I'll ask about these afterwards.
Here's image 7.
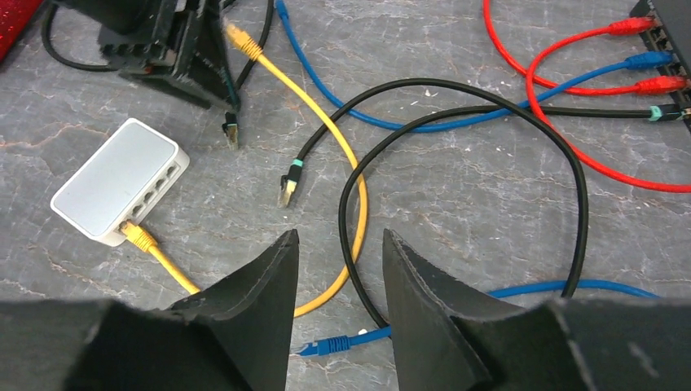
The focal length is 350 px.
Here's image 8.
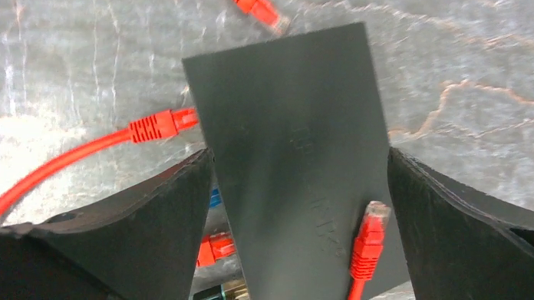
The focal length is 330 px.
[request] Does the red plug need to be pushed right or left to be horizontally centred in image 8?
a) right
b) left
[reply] b
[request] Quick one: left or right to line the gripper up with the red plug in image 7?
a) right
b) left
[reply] a
